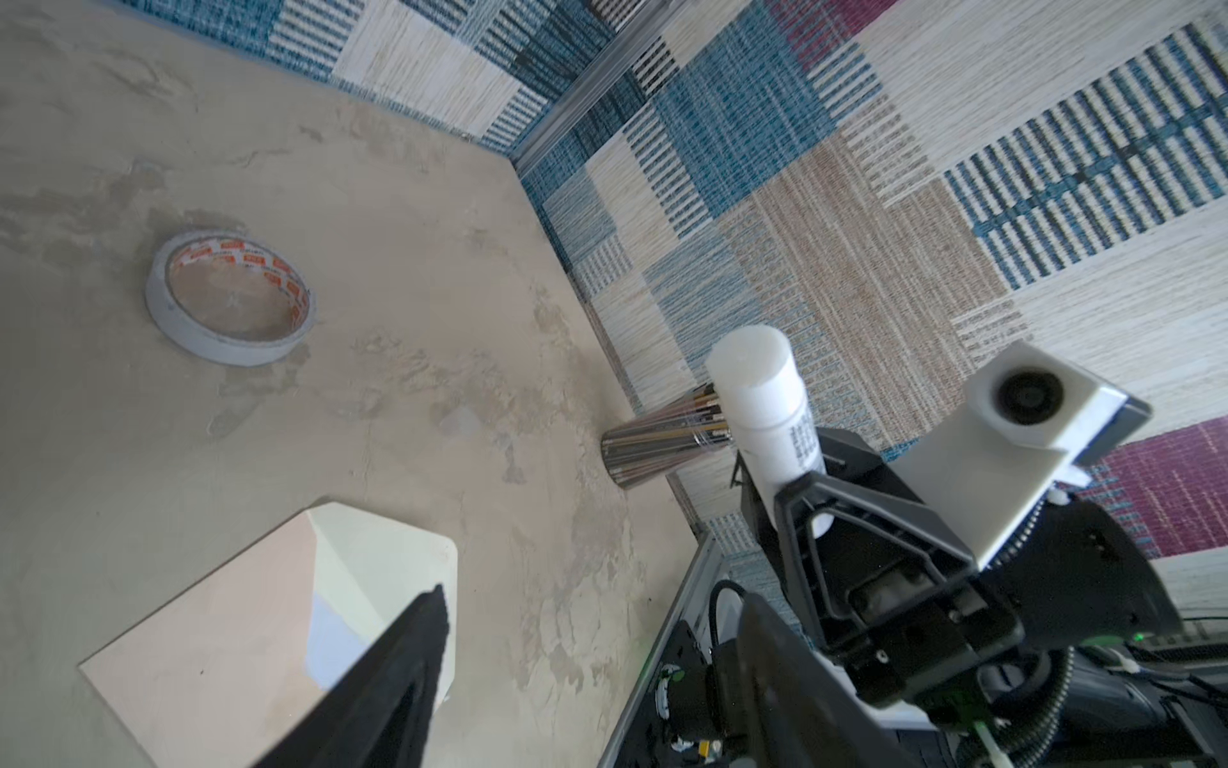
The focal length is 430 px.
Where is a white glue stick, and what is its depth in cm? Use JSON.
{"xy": [765, 405], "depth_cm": 12.2}
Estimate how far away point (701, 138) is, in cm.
67.0
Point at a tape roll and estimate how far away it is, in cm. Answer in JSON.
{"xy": [229, 299], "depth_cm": 31.4}
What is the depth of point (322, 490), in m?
0.308
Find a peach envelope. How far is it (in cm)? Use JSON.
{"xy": [213, 639], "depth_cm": 23.5}
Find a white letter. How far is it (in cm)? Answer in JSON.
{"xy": [333, 639], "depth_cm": 27.5}
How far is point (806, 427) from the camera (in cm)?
13.2
